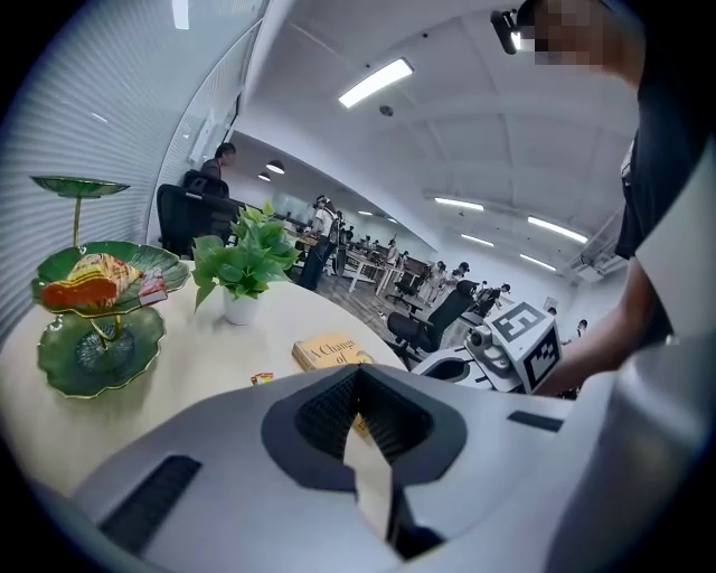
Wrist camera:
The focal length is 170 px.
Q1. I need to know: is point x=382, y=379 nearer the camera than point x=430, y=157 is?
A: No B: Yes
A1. B

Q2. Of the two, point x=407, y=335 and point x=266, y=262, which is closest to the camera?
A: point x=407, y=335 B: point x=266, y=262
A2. B

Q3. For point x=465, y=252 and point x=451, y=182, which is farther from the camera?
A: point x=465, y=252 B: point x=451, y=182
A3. A

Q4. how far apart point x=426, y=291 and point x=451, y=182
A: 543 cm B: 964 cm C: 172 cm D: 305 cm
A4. D

